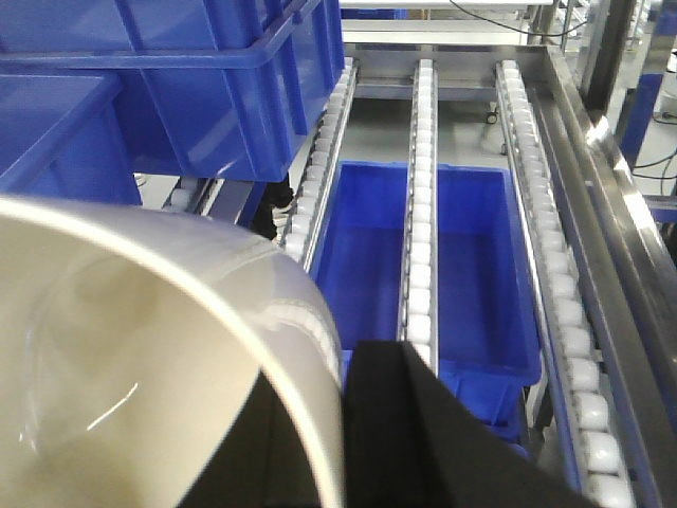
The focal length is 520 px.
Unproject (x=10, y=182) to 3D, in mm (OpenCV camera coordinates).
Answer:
(-264, -44, 419)

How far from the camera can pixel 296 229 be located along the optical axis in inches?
24.43

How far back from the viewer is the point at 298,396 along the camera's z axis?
0.076 metres

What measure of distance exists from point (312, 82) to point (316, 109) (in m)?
0.040

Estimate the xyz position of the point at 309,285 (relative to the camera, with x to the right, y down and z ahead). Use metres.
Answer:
(-0.007, 0.011, 0.123)

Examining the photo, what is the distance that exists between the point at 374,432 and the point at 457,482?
0.020 metres

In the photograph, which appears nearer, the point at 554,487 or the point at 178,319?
the point at 554,487

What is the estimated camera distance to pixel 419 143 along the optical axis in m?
0.764

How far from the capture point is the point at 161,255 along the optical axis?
80mm

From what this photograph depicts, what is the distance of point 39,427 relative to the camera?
0.145 metres

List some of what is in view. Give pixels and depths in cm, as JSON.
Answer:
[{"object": "steel side rail", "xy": [613, 211], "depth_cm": 59.3}, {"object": "white bin", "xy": [127, 350], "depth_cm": 15.6}]

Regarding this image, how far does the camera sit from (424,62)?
960 millimetres

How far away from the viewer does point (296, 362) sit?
84mm

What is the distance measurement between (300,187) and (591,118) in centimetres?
44.6

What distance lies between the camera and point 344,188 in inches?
43.02

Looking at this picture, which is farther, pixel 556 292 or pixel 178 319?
pixel 556 292

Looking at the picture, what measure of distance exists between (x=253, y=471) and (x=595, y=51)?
87.9cm

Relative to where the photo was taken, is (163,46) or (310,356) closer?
(310,356)
